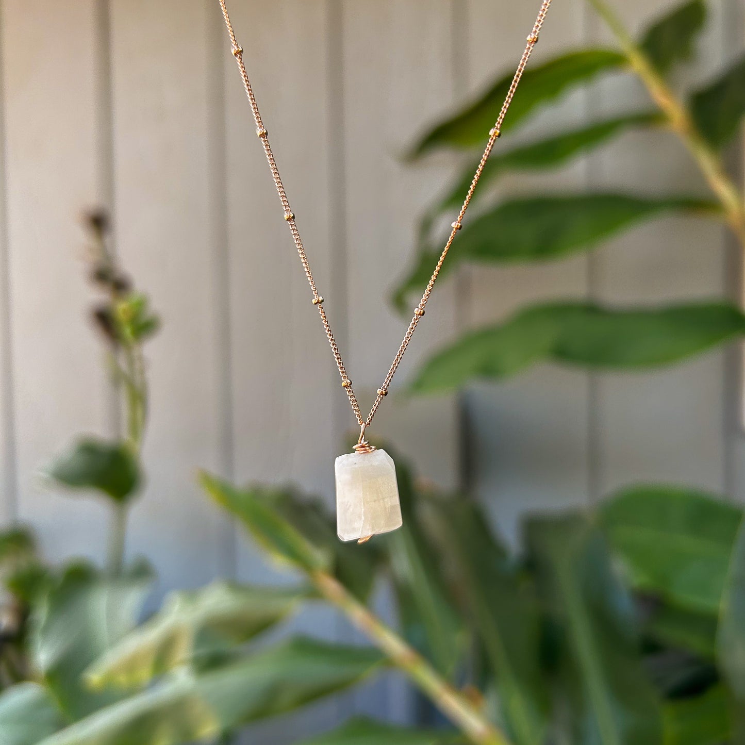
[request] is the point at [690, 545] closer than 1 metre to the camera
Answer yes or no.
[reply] Yes.
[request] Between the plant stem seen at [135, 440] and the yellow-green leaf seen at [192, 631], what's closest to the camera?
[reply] The yellow-green leaf.
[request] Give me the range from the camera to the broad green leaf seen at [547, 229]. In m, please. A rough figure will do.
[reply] Roughly 0.66 metres.
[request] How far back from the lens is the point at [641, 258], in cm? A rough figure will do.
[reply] Roughly 79 centimetres.
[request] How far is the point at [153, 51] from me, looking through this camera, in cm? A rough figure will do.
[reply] Roughly 81 centimetres.
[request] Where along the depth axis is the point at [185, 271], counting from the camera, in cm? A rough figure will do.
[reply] Roughly 82 centimetres.
